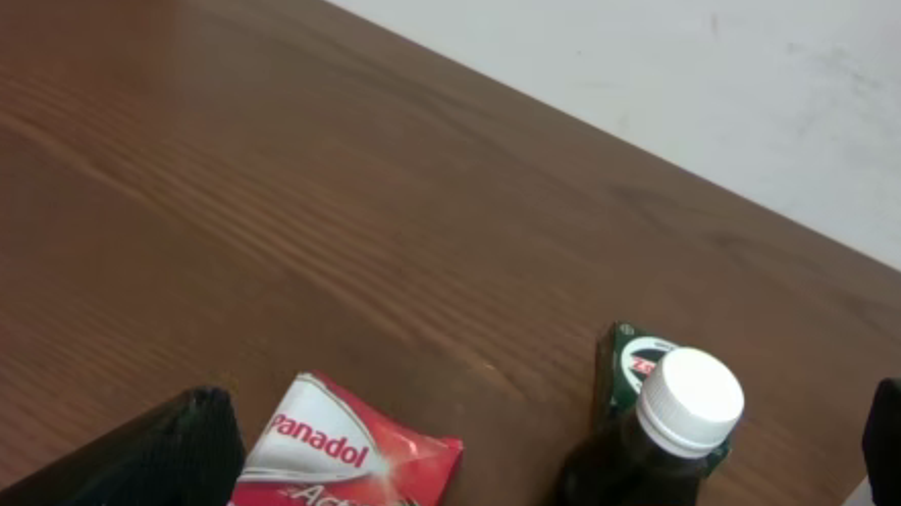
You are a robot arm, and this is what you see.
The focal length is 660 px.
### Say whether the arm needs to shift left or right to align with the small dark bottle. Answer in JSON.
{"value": "right"}

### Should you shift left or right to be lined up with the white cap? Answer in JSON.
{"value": "right"}

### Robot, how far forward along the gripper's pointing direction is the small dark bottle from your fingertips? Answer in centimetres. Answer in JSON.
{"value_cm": 7.8}

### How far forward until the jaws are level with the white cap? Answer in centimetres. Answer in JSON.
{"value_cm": 8.3}

